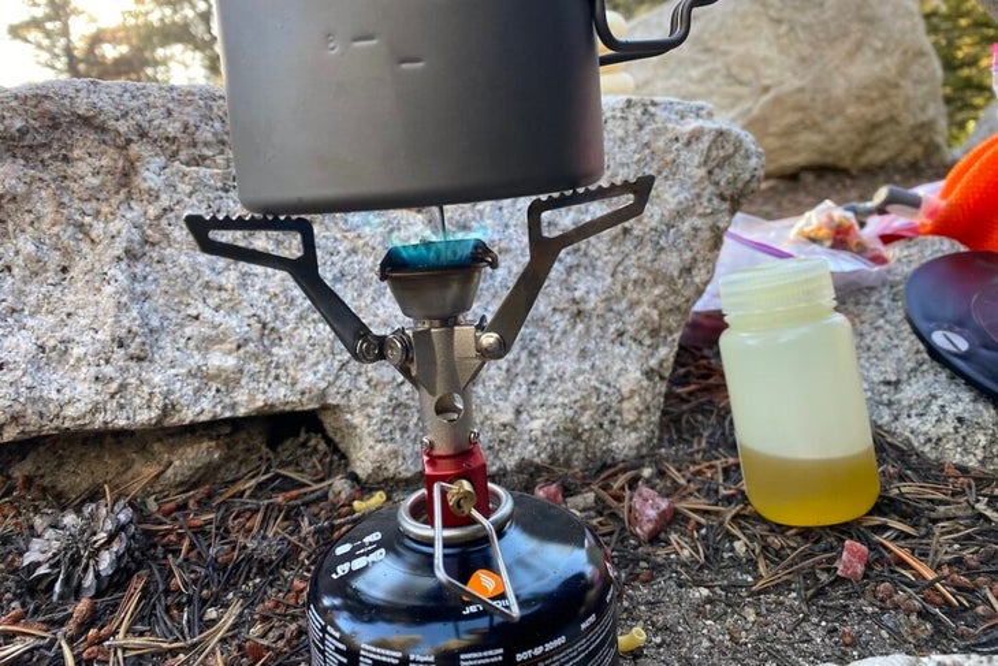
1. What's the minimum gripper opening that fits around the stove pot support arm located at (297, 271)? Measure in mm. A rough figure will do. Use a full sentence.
From the image, the width of the stove pot support arm located at (297, 271) is estimated at 15 mm.
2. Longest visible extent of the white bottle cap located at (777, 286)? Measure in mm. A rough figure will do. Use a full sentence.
In real life, the white bottle cap located at (777, 286) is about 47 mm long.
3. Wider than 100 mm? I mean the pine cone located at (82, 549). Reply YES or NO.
NO
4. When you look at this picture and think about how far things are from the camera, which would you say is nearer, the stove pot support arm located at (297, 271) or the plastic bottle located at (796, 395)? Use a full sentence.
Measured from the camera, the closer of the stove pot support arm located at (297, 271) and the plastic bottle located at (796, 395) is the stove pot support arm.
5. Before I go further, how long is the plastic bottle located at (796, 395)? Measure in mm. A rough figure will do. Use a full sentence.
The actual length of the plastic bottle located at (796, 395) is close to 114 mm.
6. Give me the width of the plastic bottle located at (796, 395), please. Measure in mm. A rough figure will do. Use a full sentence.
The breadth of the plastic bottle located at (796, 395) is about 56 mm.
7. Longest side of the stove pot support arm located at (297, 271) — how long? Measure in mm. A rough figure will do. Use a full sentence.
The real-world length of the stove pot support arm located at (297, 271) comes to approximately 79 mm.
